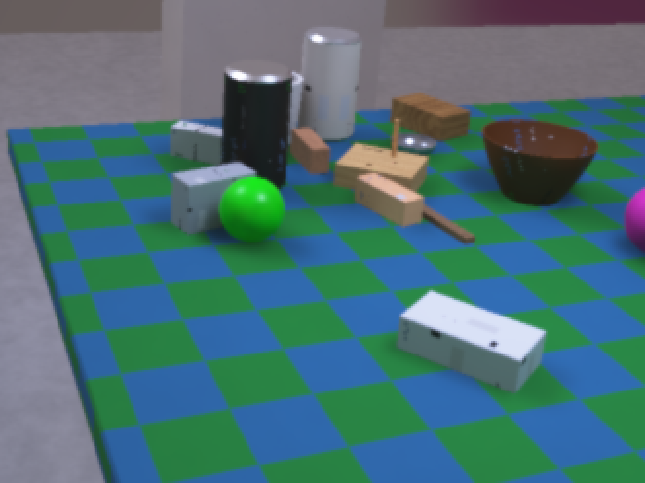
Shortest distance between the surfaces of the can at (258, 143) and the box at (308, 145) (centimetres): 4
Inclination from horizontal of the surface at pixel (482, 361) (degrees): 90
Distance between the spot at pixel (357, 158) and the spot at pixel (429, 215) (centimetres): 12
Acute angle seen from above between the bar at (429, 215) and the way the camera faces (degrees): 34
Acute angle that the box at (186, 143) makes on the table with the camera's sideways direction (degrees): 19
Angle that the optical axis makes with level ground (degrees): 25
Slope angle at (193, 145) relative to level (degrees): 90
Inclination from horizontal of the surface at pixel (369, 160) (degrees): 2
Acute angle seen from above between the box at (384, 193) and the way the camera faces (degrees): 41
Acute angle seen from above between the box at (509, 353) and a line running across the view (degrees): 33
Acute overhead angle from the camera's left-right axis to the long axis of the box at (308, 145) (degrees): 70
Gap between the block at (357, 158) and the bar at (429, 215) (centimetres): 2
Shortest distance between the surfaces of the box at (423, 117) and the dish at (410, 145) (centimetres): 3
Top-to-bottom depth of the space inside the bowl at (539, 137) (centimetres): 6
